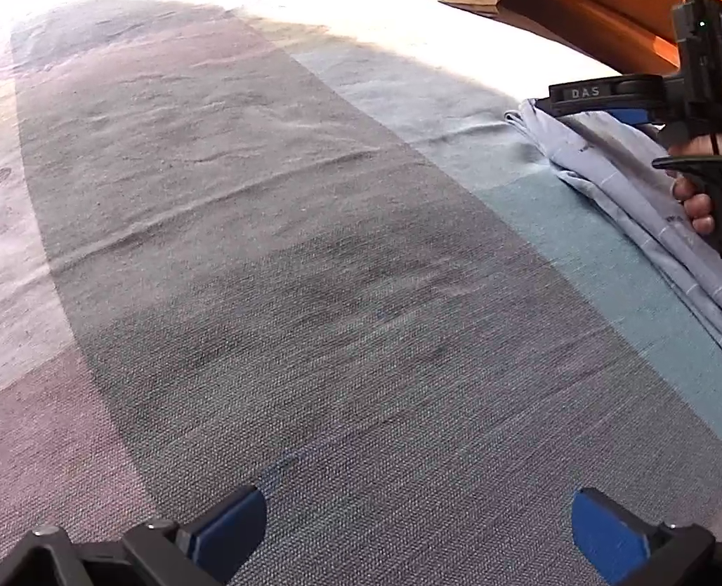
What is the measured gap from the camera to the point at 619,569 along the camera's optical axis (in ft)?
0.33

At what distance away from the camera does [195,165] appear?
0.32 metres

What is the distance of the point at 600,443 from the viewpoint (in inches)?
8.49

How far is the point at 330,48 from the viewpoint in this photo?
486 millimetres

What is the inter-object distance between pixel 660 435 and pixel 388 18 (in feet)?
1.85

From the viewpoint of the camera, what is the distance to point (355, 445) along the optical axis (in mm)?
198

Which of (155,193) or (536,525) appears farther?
(155,193)

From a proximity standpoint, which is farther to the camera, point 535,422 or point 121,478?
point 535,422

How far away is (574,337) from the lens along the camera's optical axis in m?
0.26

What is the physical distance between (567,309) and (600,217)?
0.369 feet

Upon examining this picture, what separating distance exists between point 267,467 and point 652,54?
2.470 feet

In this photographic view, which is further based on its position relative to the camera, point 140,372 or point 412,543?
point 140,372

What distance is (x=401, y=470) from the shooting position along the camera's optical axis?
0.634 ft

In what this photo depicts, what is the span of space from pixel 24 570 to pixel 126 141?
32.0 cm

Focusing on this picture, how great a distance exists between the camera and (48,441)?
18.2cm

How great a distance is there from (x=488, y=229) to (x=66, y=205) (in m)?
0.26

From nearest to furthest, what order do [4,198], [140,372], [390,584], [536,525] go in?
1. [390,584]
2. [536,525]
3. [140,372]
4. [4,198]

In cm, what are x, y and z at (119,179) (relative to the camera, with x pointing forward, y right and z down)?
(30.1, -15.3, -7.5)

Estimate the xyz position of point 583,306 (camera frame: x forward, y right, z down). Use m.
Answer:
(0.279, 0.126, 0.005)

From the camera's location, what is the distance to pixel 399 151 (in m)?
0.36

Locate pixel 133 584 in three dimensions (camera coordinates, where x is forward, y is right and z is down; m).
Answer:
(0.084, -0.047, 0.055)

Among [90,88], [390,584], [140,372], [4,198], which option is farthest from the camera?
[90,88]

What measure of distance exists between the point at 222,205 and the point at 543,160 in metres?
0.25
